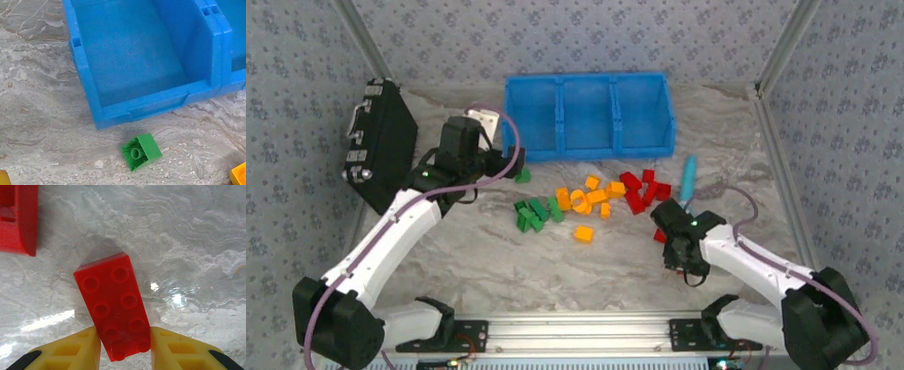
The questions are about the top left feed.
How far ahead, along the approach direction, is the lone green lego at column 141, row 151 from the gripper fingers?
1: 485 mm
2: 338 mm
3: 165 mm
4: 236 mm

3: 165 mm

Is the lone green lego at column 141, row 151 left or right of the gripper, and by how much?

Right 8 mm.

